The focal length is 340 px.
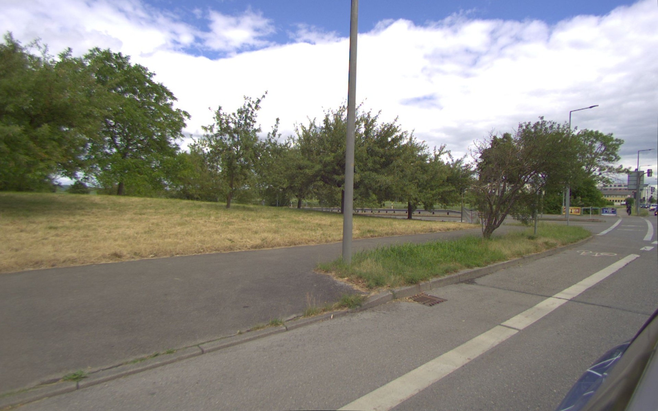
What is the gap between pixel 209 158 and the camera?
1477 centimetres

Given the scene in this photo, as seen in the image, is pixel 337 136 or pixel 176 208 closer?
pixel 176 208

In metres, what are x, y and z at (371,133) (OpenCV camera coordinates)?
(2.70, -3.80, 19.57)

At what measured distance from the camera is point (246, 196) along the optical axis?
41.6 meters

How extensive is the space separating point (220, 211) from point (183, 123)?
1067 cm

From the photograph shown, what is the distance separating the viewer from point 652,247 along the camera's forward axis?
1159cm

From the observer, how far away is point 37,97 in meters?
9.13

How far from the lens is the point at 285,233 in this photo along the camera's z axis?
1103 centimetres

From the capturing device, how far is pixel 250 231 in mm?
10444

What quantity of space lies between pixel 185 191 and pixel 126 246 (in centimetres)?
2990

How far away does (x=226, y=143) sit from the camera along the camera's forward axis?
1678 centimetres

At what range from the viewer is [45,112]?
31.8 feet

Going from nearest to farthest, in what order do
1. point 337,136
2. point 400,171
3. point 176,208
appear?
1. point 176,208
2. point 337,136
3. point 400,171

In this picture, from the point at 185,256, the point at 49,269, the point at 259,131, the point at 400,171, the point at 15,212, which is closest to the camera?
the point at 49,269

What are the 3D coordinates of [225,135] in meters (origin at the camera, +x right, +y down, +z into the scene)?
(-4.61, -2.97, 15.87)

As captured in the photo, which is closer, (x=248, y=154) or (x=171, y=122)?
(x=248, y=154)

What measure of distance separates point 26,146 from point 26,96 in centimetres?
129

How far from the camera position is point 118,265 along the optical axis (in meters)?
6.46

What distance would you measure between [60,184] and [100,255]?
832 inches

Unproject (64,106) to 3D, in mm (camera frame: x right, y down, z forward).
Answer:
(-7333, -2587, 9593)

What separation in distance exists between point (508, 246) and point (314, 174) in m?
12.1

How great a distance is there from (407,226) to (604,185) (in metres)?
50.3

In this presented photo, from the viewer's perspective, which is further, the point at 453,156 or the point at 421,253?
the point at 453,156
